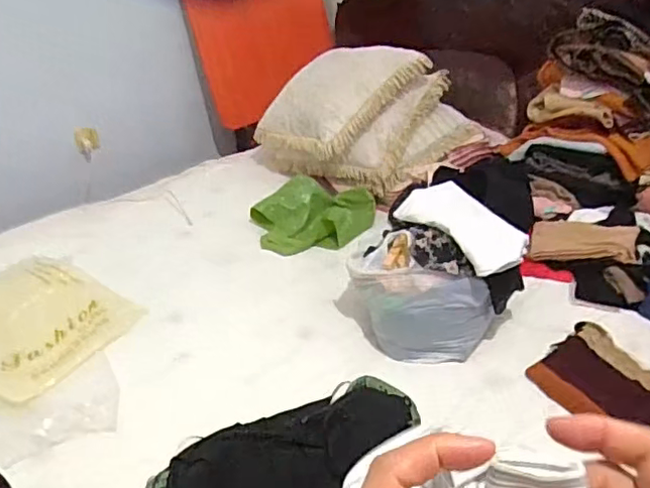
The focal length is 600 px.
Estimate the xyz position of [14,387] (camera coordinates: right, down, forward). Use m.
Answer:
(-0.638, 0.296, 1.235)

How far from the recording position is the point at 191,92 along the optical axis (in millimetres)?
2715

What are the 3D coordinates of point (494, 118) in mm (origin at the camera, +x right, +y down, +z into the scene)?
(581, -432, 2064)

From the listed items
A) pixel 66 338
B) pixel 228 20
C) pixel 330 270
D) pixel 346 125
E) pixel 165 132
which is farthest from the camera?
pixel 165 132

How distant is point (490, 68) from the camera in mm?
1998

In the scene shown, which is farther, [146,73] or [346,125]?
[146,73]

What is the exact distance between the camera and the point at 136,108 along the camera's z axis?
8.972 feet

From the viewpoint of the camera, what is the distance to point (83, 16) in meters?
2.514

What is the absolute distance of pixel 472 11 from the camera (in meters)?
2.174

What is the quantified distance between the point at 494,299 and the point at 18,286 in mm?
1126

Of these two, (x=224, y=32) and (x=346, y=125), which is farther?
(x=224, y=32)

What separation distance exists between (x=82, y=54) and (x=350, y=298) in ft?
6.044

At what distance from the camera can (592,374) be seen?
1.168 metres

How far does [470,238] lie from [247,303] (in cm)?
54.6

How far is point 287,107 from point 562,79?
32.06 inches

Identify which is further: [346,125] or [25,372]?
[346,125]

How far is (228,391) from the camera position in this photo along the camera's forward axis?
1225 millimetres

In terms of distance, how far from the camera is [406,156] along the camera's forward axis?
179.1 cm

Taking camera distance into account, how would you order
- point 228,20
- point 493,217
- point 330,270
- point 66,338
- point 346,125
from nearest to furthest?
1. point 493,217
2. point 66,338
3. point 330,270
4. point 346,125
5. point 228,20

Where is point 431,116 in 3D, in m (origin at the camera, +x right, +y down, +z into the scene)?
(0.328, -0.394, 1.851)

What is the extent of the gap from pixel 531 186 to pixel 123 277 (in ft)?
3.711

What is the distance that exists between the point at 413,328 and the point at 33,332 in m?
0.854

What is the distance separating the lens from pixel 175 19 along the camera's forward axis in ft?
8.361
